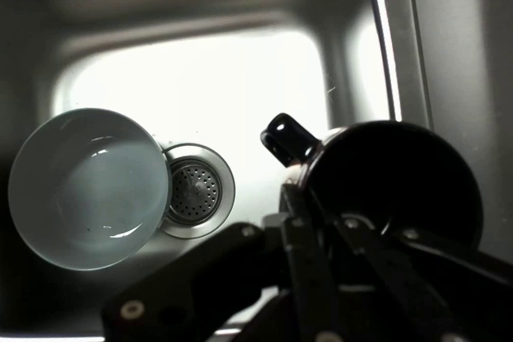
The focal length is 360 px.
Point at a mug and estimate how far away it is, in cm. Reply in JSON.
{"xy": [396, 180], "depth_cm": 19.4}
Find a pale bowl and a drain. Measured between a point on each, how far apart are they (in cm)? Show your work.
Pale bowl: at (89, 194), depth: about 45.3 cm
Drain: at (194, 190), depth: about 44.5 cm
Difference in the image plane: about 13.4 cm
Depth difference = 45.3 - 44.5 = 0.8 cm
Total distance = sqrt(difference in the image plane^2 + depth difference^2) = sqrt(13.4^2 + 0.8^2) = 13.4 cm
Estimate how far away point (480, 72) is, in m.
0.286
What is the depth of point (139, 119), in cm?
45.8
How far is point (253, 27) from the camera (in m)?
0.447
